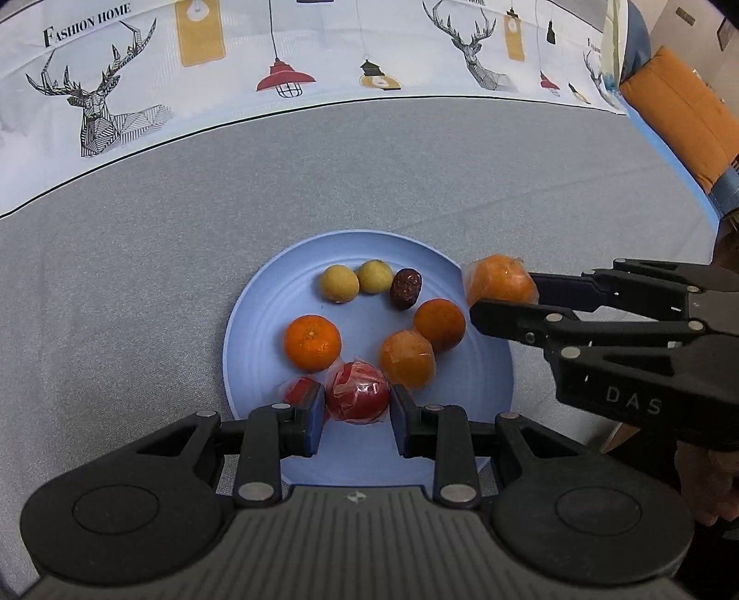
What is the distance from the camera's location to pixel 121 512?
0.043 metres

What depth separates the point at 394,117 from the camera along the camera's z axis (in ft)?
1.278

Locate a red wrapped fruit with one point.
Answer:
(299, 392)

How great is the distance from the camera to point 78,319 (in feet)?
0.679

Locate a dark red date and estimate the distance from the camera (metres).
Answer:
(405, 288), 0.253 metres

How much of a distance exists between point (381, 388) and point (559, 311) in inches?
3.31

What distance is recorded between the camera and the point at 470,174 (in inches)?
14.26

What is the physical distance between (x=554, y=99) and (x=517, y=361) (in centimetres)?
67.0

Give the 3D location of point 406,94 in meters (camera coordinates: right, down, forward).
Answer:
(0.067, -0.307, 0.424)

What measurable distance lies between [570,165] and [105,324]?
0.625 metres

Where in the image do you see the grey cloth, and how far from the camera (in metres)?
[138,276], 0.236 metres

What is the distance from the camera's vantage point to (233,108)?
346 mm

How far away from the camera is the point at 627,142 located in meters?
0.603

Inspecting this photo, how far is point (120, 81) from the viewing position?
28.5 cm

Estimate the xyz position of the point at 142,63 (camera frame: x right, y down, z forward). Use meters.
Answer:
(-0.280, -0.313, 0.288)

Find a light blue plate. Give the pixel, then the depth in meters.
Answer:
(259, 323), 0.227 meters

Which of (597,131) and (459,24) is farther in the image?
(597,131)

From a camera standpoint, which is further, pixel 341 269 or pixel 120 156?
pixel 120 156

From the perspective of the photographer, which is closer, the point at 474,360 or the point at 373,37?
the point at 474,360

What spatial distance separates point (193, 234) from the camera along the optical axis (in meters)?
0.263

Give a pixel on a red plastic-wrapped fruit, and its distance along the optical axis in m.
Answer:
(358,393), 0.145 m

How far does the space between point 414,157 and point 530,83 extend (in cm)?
49.5

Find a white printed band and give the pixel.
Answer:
[276, 60]
